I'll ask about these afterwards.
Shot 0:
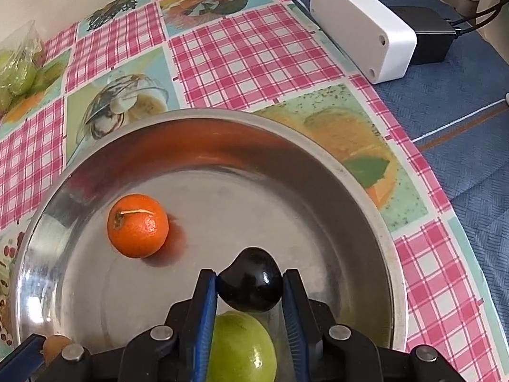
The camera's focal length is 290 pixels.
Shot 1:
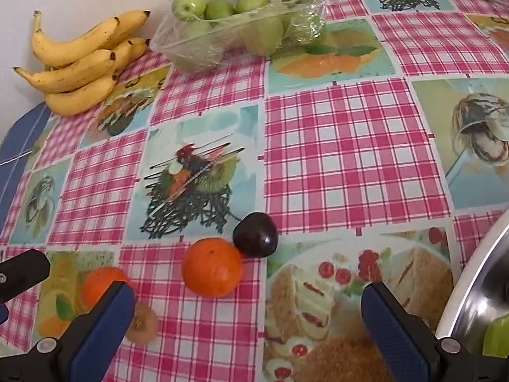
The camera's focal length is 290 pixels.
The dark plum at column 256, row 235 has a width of 26 millimeters.
